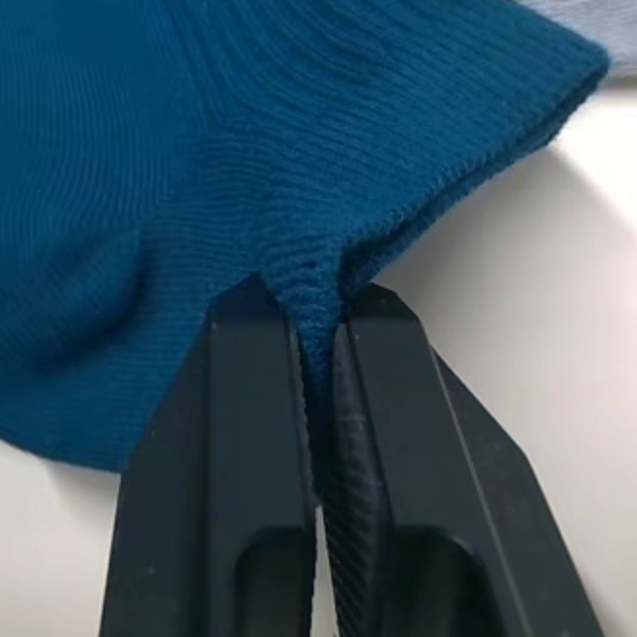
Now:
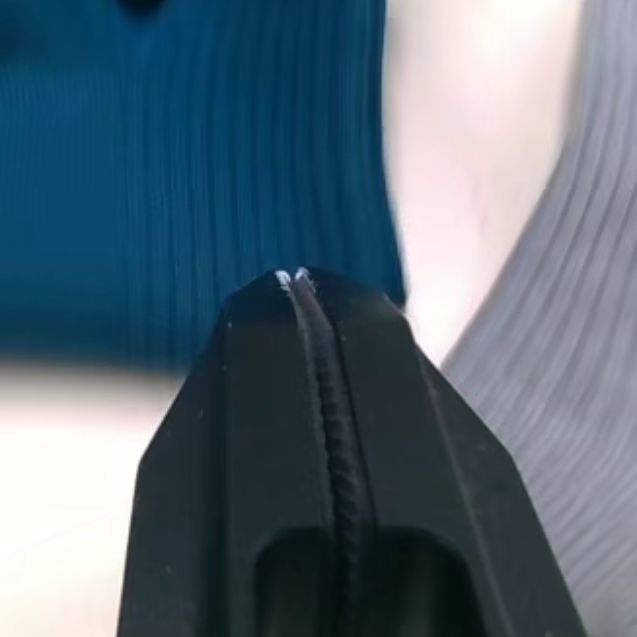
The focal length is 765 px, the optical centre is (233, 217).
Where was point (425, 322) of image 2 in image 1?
out of view
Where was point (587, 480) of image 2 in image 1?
out of view
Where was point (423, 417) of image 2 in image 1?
on the gripper
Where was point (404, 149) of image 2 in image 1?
out of view
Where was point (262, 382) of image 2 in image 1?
on the gripper
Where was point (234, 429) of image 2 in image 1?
on the gripper
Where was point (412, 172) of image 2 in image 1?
out of view
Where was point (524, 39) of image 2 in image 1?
out of view
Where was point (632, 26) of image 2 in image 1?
out of view
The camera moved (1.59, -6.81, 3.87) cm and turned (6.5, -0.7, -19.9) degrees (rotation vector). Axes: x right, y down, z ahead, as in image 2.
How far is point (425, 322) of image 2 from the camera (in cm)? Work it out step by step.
Match in image 1: out of view, so can't triangulate
Depth by eye ≈ 12.6 cm
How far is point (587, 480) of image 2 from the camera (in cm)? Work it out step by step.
Match in image 1: out of view, so can't triangulate
Depth by eye ≈ 10.4 cm
